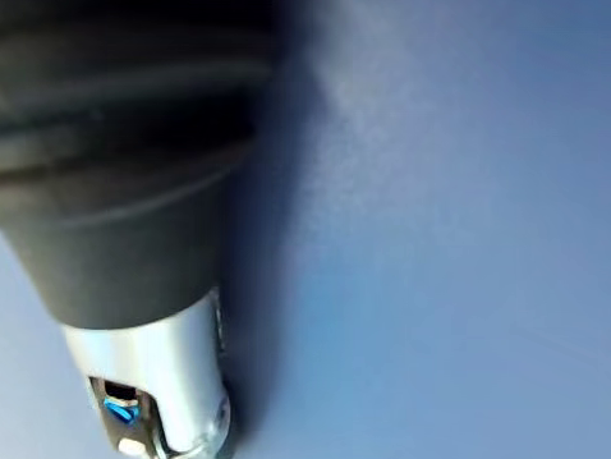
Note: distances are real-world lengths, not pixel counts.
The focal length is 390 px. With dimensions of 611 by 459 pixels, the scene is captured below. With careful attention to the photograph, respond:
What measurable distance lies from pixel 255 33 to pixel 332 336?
0.113 m

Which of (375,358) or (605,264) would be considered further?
(375,358)

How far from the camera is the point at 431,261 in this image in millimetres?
131

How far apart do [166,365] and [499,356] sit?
10.6 cm

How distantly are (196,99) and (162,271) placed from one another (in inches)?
1.42

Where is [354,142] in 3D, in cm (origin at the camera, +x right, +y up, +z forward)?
(1.5, 2.8, 12.7)

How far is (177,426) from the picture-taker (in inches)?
4.21

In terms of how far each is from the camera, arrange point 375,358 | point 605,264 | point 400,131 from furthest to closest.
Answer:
1. point 375,358
2. point 400,131
3. point 605,264

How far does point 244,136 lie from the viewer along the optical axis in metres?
0.073

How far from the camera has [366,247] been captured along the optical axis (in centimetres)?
13.5

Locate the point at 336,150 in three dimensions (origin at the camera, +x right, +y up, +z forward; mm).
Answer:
(10, 26, 129)

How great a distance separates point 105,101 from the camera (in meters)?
0.057

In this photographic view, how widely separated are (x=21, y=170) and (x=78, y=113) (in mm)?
18

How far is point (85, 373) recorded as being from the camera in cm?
10.2

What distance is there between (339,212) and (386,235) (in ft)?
0.057

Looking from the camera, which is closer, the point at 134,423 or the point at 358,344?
the point at 134,423

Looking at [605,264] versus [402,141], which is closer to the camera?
[605,264]

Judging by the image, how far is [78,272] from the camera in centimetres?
7.6

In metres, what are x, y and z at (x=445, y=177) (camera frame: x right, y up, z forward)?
(0.042, 0.016, 0.122)

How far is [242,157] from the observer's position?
0.073m

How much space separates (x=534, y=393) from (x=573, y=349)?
0.019 meters

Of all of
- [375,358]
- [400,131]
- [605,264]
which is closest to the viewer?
[605,264]

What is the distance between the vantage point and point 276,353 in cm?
15.6
